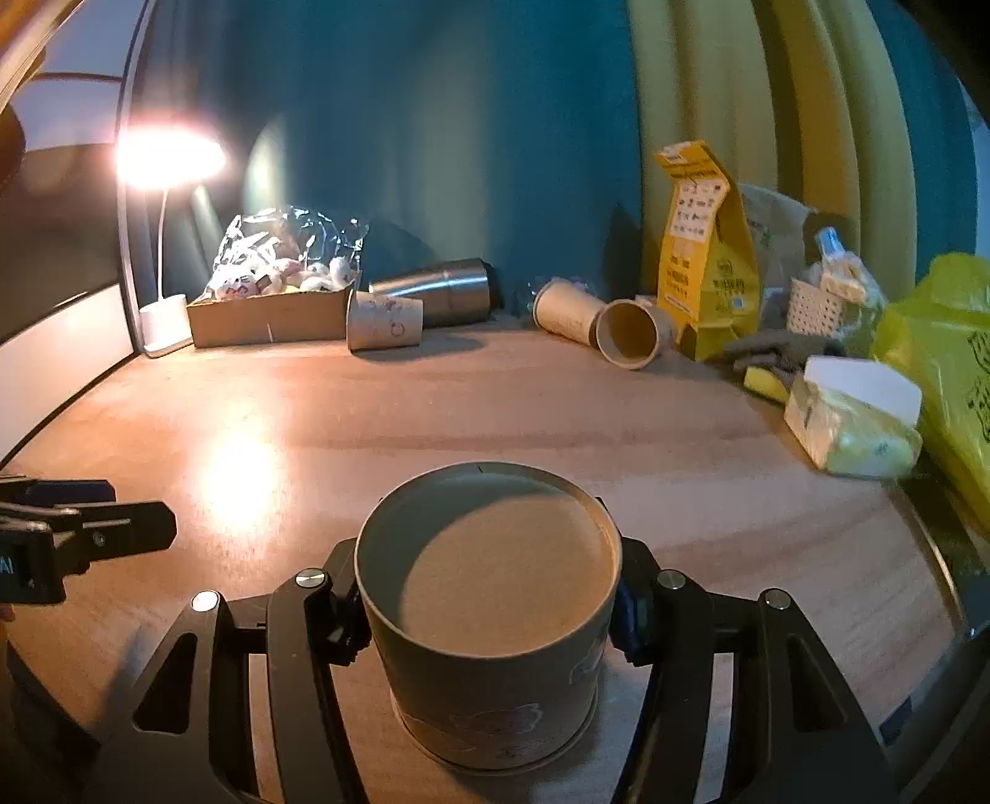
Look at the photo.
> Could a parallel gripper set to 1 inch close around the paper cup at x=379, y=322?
No
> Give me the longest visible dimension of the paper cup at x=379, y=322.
About 3.3 inches
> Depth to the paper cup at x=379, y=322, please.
About 15.7 inches
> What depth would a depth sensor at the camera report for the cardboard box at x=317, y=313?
About 17.5 inches
